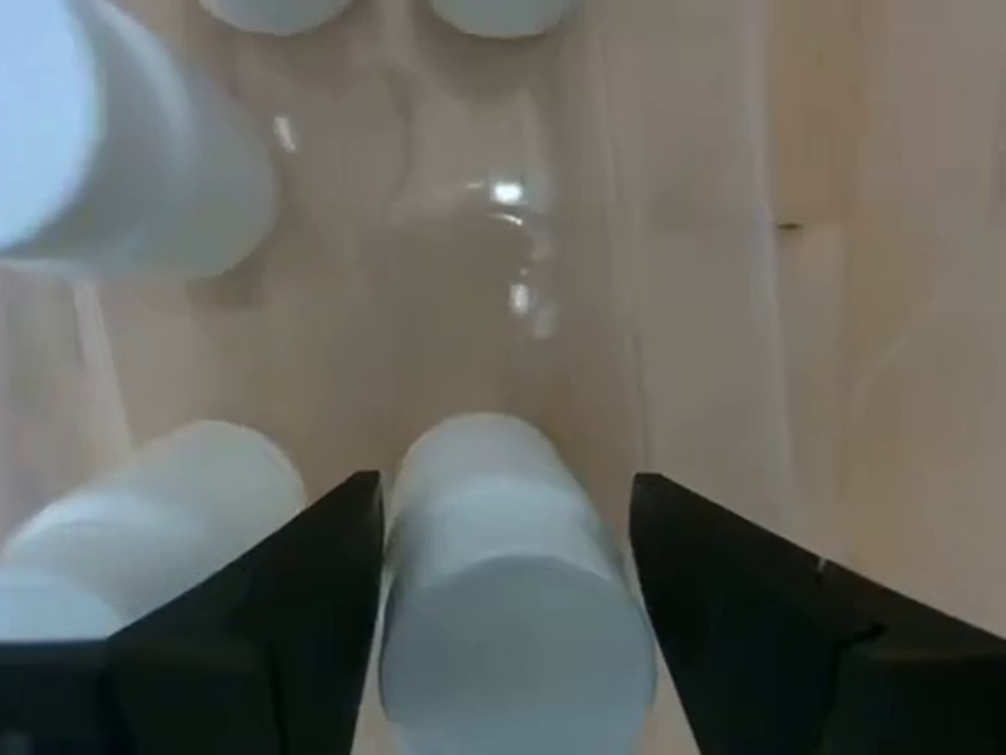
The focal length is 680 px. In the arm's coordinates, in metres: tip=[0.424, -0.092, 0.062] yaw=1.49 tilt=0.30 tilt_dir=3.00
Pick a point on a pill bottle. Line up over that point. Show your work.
Pill bottle: pixel (506, 632)
Where the gripper would land: (510, 502)
Gap right in the picture ≈ -0.002 m
Gap up in the picture ≈ -0.013 m
Picture right, in the arm's axes = (cos(yaw), sin(yaw)) = (cos(1.49), sin(1.49)) = (0.081, 0.997)
Picture up, in the arm's axes = (-sin(yaw), cos(yaw)) = (-0.997, 0.081)
Move = gap right × picture right + gap up × picture up = -0.002 × (0.081, 0.997) + (-0.013) × (-0.997, 0.081) = (0.013, -0.003) m
Goal = tip + move = (0.424, -0.092) + (0.013, -0.003) = (0.437, -0.095) m
Length of the move = √(0.013² + (-0.003)²) = 0.013 m
Lined up before the move (within 0.02 m)? 0.013 < 0.02, so yes
